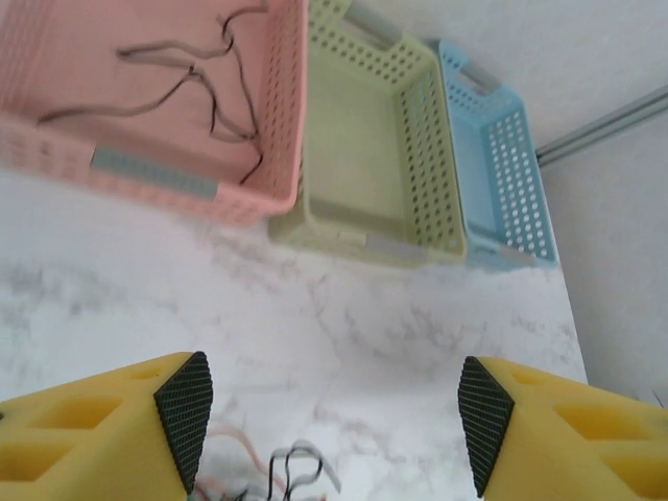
If the robot picked up the pink basket at (x=52, y=31), which horizontal direction would it need to carry it to reach the pale green basket at (x=379, y=193)? Format: JSON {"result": "right"}
Is the pale green basket at (x=379, y=193) down or up from the pink basket at (x=52, y=31), going by the image? Format: JSON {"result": "down"}
If the pale green basket at (x=379, y=193) is the reference, is the pink basket at (x=52, y=31) closer to the camera or farther away? Format: JSON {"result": "closer"}
